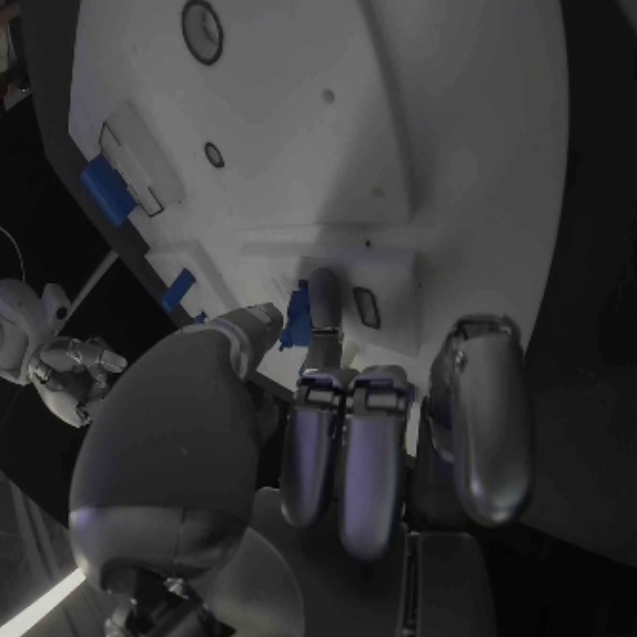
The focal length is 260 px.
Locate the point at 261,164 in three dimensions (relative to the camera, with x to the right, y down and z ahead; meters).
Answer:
(-0.024, -0.055, 0.106)

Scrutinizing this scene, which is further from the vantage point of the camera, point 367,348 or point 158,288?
point 158,288

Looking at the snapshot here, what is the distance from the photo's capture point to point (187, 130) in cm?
11.1

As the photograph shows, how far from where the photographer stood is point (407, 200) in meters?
0.085

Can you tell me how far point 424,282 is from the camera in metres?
0.114

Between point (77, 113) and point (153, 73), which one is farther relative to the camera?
point (77, 113)

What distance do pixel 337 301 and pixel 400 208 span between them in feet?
0.175

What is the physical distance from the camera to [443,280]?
106 millimetres

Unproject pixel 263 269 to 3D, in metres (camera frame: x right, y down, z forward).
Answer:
(-0.036, -0.026, 0.167)

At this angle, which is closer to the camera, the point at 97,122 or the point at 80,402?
the point at 97,122

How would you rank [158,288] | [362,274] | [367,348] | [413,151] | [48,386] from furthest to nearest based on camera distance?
[158,288] > [48,386] > [367,348] > [362,274] > [413,151]

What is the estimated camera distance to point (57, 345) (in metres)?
0.214

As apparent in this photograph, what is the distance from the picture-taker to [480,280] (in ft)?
0.313

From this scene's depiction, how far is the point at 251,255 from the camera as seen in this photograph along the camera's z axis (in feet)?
0.536

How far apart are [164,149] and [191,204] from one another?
41 mm

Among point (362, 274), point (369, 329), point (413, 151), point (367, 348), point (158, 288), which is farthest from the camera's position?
point (158, 288)

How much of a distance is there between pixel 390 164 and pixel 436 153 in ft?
0.052

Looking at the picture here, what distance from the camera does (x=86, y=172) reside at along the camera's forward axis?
16.7cm

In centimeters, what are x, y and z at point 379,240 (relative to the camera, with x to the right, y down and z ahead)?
(2.7, -2.8, 11.3)

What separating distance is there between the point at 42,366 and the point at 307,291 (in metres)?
0.355

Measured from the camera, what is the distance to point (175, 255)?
0.229m

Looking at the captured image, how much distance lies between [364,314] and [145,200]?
175 millimetres

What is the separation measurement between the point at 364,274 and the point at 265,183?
0.186 ft
